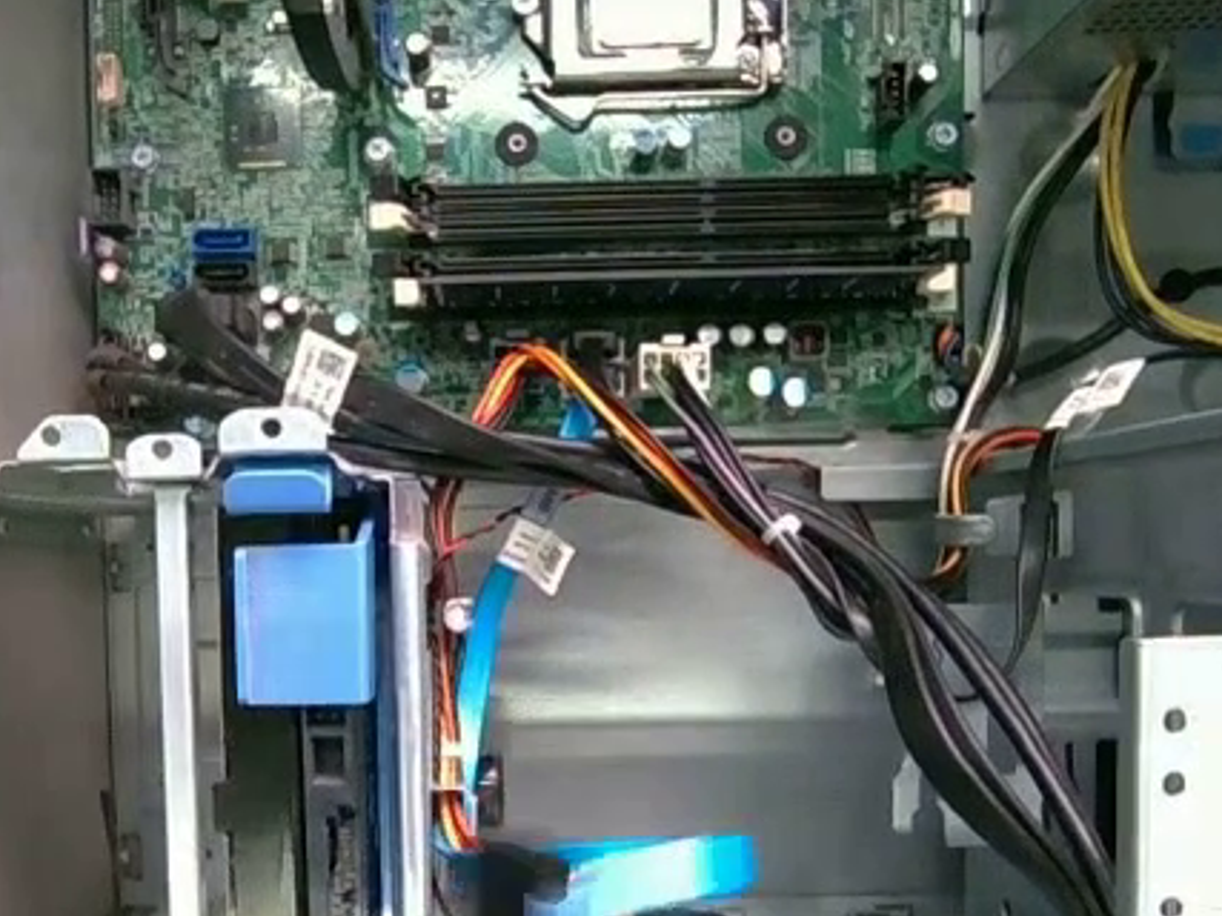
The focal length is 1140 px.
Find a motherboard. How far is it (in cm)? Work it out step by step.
Location: (633, 147)
Edge pixels: (95, 178), (960, 178)
Span in the image = 960 - 95 = 865 px
Physical span ≈ 23.7 cm
Distance = focal length · physical span / span in the image = 1140 · 23.7 / 865 = 31.2 cm
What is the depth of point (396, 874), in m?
0.199
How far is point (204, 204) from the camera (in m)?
0.319
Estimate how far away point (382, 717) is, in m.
0.198
